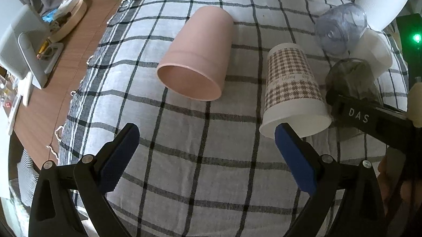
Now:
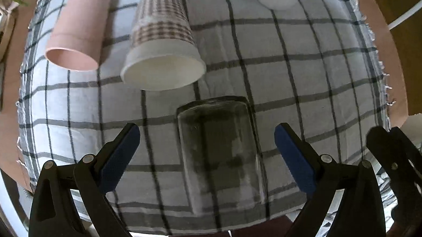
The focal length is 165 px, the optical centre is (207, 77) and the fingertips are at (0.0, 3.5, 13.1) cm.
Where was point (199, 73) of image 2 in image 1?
[317, 131]
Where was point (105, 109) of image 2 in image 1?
[209, 143]
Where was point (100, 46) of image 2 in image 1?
[224, 80]
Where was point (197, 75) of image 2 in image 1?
[314, 132]
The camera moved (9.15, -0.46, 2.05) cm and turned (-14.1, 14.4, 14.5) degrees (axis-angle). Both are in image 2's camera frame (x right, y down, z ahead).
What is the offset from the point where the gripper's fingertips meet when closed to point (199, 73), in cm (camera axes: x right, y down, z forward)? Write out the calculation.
In image 1: (317, 131)
Lens distortion: too large to triangulate
Depth by eye ≈ 15.4 cm
Right of the camera = (x - centre x) * depth / focal length = (199 - 207) * 15.4 / 165 = -0.7 cm
Down from the camera = (y - centre y) * depth / focal length = (73 - 77) * 15.4 / 165 = -0.4 cm
Offset = (right, down, depth) - fingertips = (-0.7, -0.4, 15.4) - (0.0, 3.5, 13.1) = (-0.7, -3.9, 2.3) cm
Would closing now pinch that exact spot? no
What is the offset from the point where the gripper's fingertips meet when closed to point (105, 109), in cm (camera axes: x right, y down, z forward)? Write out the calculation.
In image 1: (209, 143)
Lens distortion: too large to triangulate
Depth by eye ≈ 16.7 cm
Right of the camera ≈ -12.1 cm
Down from the camera ≈ 3.8 cm
Offset = (right, down, depth) - fingertips = (-12.1, 3.8, 16.7) - (0.0, 3.5, 13.1) = (-12.1, 0.3, 3.6) cm
Would closing now pinch that exact spot? no
